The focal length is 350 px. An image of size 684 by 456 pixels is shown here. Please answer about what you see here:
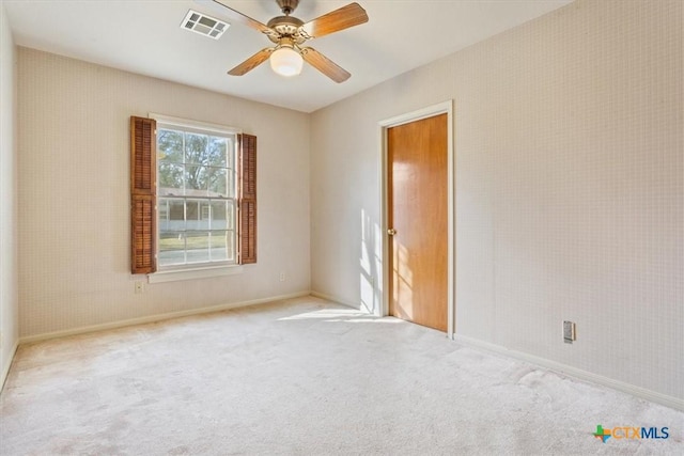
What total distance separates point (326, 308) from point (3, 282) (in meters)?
2.91

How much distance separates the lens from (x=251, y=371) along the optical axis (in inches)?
100

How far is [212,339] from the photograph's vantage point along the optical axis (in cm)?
321

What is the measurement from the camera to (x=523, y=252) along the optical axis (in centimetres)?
274

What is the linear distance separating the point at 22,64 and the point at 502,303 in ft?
15.0

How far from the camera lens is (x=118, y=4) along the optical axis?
8.15 feet

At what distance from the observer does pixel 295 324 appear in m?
3.66

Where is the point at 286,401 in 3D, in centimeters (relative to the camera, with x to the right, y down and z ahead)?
(-33, 104, 212)

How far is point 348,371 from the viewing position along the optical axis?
2.54 m

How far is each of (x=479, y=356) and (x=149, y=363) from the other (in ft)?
8.38

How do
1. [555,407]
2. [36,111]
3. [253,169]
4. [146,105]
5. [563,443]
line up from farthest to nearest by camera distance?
[253,169] → [146,105] → [36,111] → [555,407] → [563,443]

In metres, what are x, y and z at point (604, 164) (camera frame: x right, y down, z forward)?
(1.72, -0.41, 2.32)

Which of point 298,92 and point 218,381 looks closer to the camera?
point 218,381

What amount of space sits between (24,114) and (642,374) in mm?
5077

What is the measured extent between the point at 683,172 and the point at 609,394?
4.58ft

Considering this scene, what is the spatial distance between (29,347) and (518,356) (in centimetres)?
402

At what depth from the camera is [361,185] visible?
4227 mm

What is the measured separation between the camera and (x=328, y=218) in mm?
4758

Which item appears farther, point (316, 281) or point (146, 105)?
point (316, 281)

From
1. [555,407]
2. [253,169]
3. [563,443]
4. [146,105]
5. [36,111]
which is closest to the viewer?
[563,443]

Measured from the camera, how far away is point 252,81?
3832 millimetres

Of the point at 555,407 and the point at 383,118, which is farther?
the point at 383,118

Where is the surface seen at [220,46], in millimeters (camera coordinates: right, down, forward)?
(-1046, -1566, 3059)
